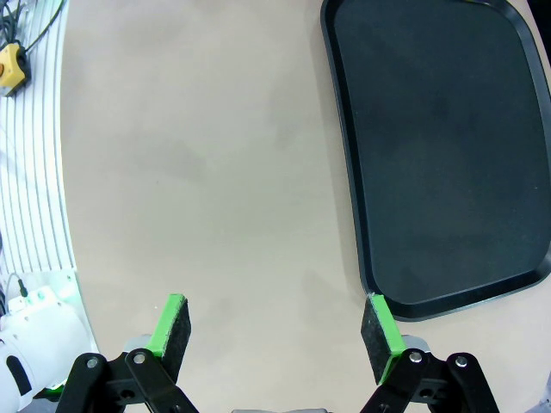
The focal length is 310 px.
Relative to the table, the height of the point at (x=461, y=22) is 0 cm.
